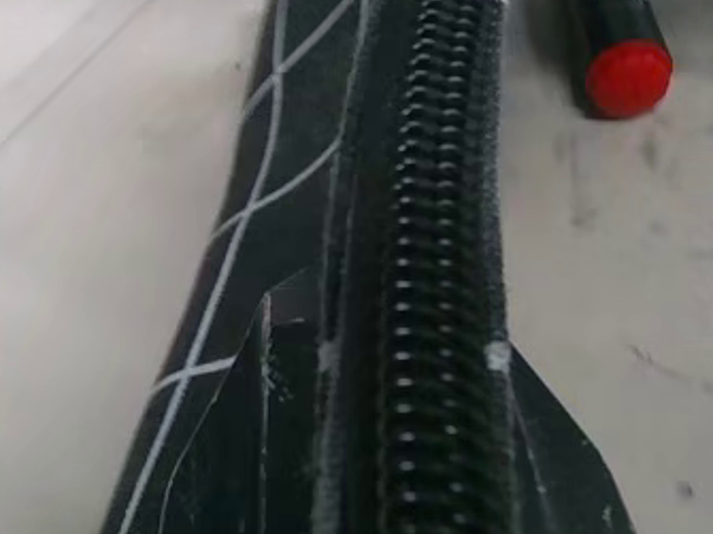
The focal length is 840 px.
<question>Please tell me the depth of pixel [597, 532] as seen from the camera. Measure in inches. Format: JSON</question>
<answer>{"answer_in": 3}</answer>
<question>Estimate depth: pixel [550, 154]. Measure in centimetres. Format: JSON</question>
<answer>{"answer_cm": 19}</answer>
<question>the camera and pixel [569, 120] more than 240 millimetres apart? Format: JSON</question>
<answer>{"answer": false}</answer>
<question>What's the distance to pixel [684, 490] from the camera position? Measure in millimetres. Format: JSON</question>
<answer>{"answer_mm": 133}</answer>
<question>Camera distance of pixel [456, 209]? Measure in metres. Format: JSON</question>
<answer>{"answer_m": 0.06}</answer>
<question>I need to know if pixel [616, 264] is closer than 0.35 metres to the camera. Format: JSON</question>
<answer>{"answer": true}</answer>
